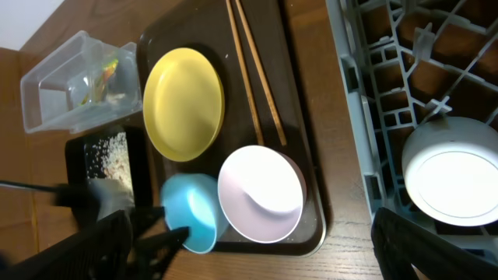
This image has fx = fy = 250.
Q: What's the along-axis gap between the gripper tips and the light-blue bowl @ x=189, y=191?
(1) 254 mm (2) 117 mm
A: 1
Q: lateral delta fingertips to the light-blue bowl
(1) right 91 mm (2) left 91 mm
A: 2
